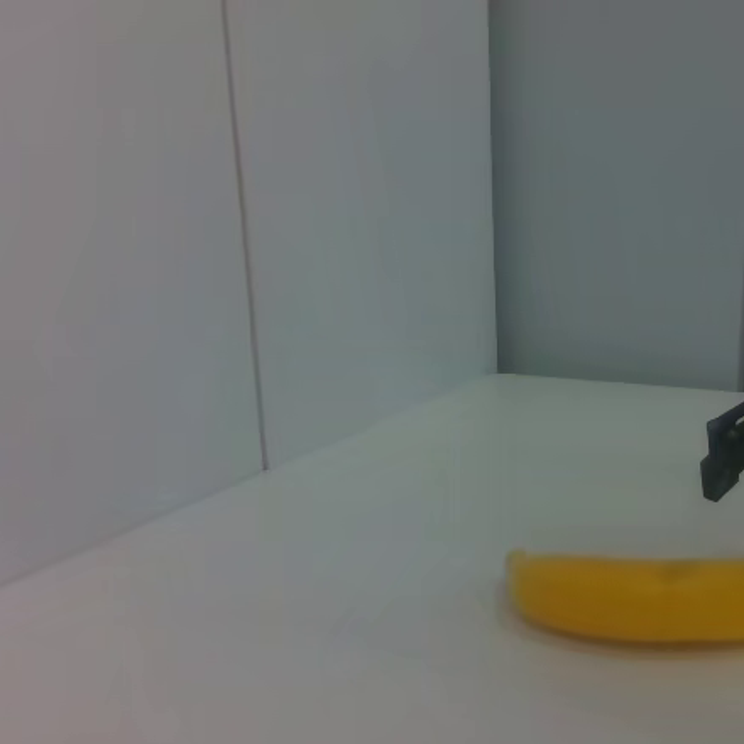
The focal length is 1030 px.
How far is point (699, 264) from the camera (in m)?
0.984
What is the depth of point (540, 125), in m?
1.030
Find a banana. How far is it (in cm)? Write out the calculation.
Location: (694, 596)
Endpoints: (706, 644), (707, 561)
Span in pixels = √((707 - 706)² + (644 - 561)²) = 83 px
Actual span ≈ 3.8 cm
Distance = focal length × actual span / span in pixels = 1030 × 3.8 / 83 = 47.2 cm
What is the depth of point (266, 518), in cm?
66.7
